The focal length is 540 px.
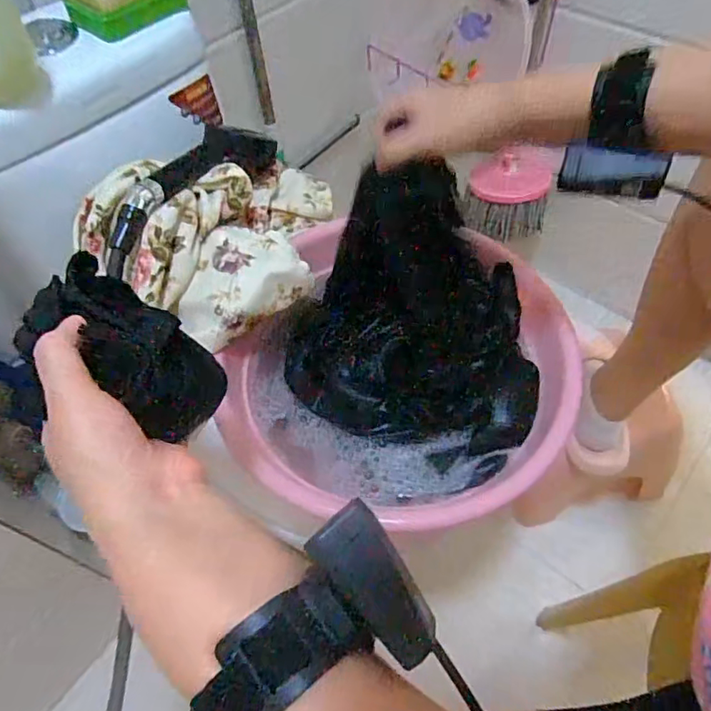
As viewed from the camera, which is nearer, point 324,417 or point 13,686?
point 324,417

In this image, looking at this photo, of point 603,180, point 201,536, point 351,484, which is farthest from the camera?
point 351,484

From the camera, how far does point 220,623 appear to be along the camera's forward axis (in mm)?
216

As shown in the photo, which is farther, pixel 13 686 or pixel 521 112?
pixel 13 686

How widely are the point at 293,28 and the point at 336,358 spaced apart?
0.849 m

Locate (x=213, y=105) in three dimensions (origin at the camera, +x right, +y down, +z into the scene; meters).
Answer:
(-0.176, -0.310, 0.684)

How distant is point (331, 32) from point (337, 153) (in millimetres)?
251

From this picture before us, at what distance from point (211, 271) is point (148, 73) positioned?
261mm

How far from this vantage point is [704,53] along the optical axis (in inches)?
13.85

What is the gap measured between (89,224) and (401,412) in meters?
0.362

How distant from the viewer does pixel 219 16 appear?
929 mm

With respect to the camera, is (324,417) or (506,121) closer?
(506,121)

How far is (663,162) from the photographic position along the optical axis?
37.0 centimetres

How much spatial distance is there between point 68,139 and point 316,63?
719 millimetres

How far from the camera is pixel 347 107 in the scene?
124.3 centimetres

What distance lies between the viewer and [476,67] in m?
1.030

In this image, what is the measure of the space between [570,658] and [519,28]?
108.0cm

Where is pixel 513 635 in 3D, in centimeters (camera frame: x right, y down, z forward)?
(25.8, 45.7, 87.0)

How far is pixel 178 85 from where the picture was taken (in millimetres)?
653

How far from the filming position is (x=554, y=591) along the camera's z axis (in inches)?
35.49

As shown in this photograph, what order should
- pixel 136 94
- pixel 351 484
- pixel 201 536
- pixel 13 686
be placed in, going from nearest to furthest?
pixel 201 536, pixel 351 484, pixel 136 94, pixel 13 686

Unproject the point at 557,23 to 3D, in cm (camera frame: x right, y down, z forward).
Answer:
(34.2, -55.9, 91.9)

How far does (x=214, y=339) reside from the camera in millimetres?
527
